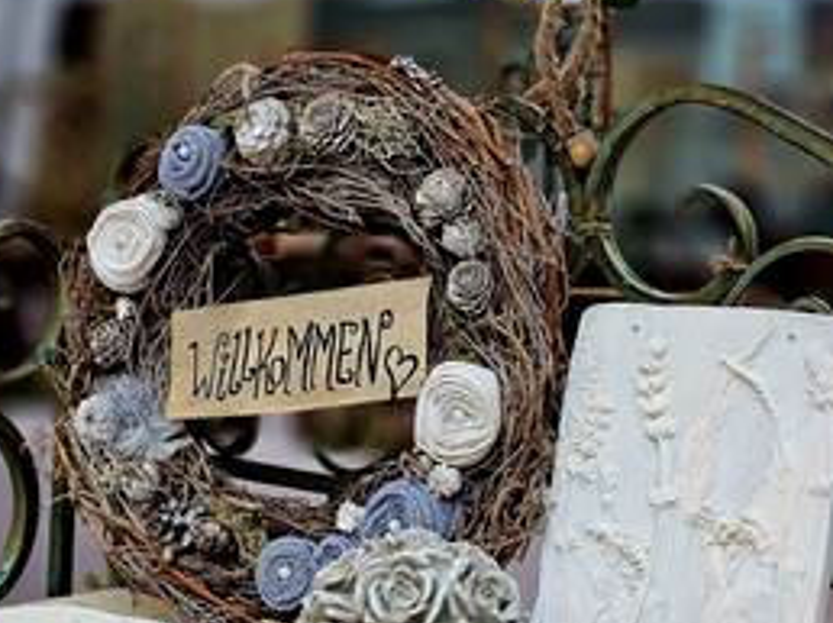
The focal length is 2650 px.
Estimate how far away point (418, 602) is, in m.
1.161
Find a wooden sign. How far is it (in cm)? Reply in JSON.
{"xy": [301, 350], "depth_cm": 135.9}
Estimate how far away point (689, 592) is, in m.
1.224
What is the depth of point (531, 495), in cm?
128.7
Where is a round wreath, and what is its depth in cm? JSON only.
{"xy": [221, 243], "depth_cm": 142.5}
